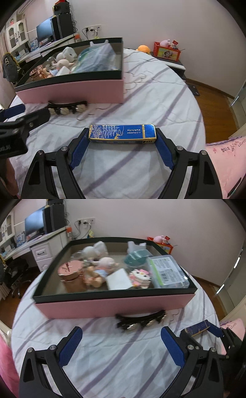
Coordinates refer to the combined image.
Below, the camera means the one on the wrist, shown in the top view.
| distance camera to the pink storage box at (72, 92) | 5.3 inches |
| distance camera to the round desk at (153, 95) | 6.4 inches |
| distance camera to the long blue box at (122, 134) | 4.0 inches |
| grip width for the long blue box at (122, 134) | 0.8 inches |
